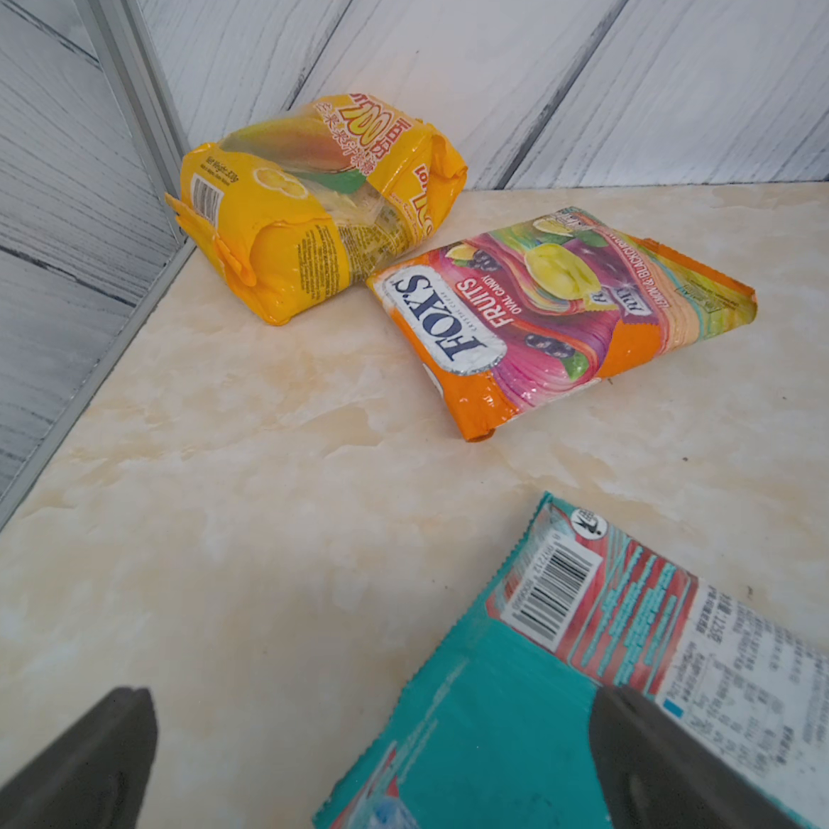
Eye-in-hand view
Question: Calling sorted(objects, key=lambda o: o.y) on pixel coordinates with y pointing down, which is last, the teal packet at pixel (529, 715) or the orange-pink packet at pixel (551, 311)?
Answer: The teal packet.

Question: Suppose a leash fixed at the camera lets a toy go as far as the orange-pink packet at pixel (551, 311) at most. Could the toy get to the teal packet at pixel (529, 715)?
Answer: Yes.

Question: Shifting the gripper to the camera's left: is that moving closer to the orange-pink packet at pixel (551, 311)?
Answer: No.

